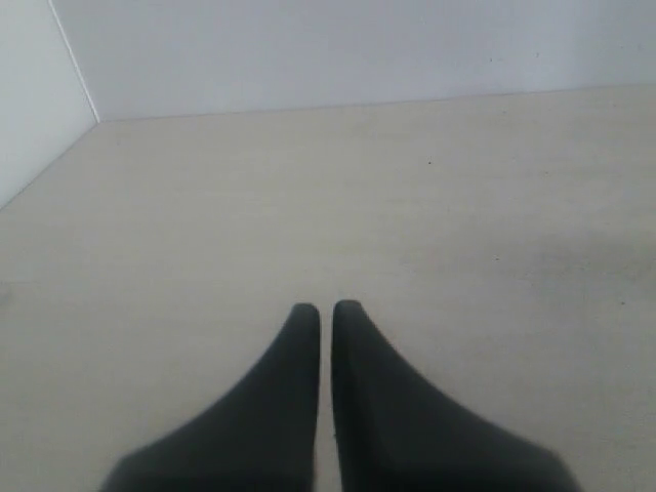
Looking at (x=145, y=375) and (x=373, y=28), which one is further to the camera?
(x=373, y=28)

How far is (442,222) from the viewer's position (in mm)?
432

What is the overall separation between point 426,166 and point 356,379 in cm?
45.1

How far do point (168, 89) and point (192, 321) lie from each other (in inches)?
16.40

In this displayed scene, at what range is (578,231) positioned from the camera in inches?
16.00

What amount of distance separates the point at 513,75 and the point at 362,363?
610 mm

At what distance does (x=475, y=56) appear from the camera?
0.61 m

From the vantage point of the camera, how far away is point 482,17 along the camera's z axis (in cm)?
58.1

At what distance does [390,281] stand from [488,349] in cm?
8.7

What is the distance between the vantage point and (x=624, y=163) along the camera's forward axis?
0.48 m

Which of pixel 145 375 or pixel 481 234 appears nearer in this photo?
pixel 145 375

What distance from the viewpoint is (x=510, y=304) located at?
1.141 feet

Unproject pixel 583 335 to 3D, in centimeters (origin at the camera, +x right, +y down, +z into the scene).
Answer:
(16.2, 7.1, 32.1)

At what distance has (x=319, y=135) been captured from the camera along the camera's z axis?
597 mm

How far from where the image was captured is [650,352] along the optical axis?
307 millimetres

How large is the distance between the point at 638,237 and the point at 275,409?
0.41 metres

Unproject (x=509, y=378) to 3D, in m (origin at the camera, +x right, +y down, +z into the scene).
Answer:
(0.108, 0.092, 0.300)

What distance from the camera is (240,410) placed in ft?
0.23

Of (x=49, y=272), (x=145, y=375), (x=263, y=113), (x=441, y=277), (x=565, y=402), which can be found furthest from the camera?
(x=263, y=113)

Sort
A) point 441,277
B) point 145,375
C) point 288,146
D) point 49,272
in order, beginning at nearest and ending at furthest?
point 145,375 < point 441,277 < point 49,272 < point 288,146

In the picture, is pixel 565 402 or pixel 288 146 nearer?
pixel 565 402

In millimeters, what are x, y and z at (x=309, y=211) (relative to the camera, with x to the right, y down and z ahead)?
(-16, -11, 465)

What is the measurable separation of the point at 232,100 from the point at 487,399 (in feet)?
1.70
